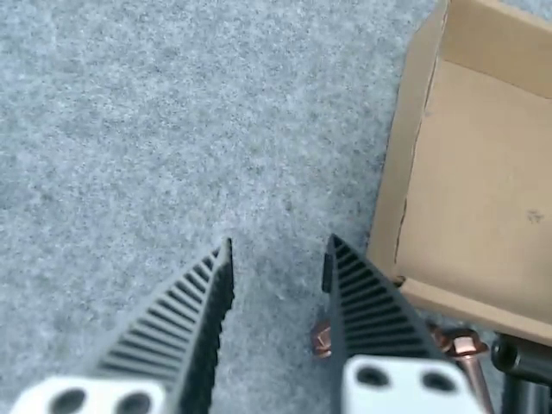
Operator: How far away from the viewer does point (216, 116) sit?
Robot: 19.2cm
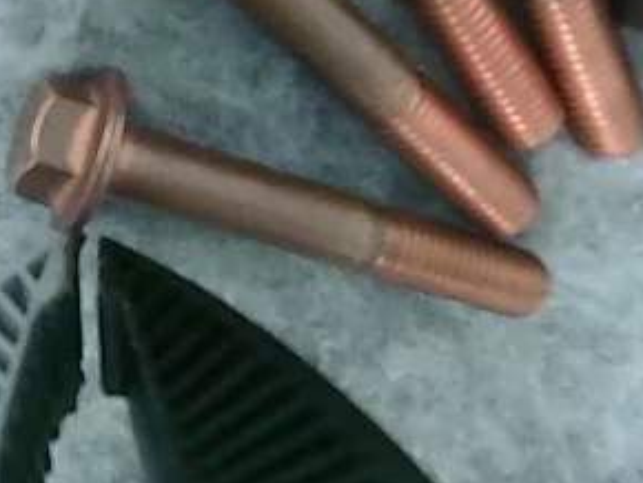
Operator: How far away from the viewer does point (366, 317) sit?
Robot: 14.1cm
